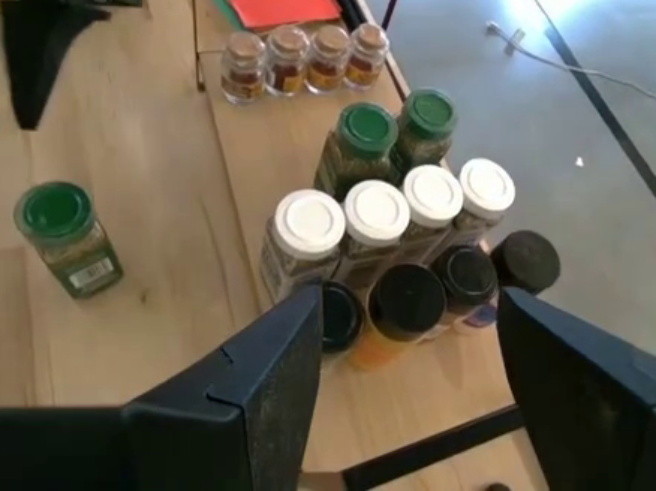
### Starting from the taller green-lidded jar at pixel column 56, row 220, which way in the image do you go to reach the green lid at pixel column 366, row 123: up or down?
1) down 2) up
2) up

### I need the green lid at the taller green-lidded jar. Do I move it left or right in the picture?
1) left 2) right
1) left

